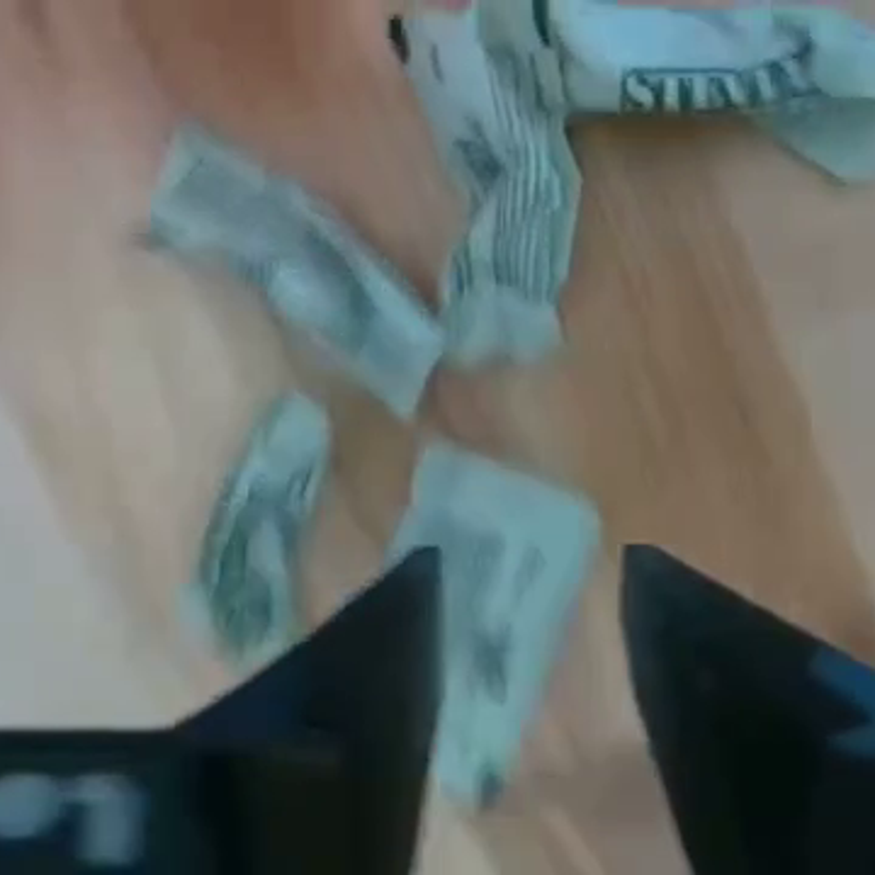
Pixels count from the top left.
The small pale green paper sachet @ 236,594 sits 6 cm from the gripper's fingertips.
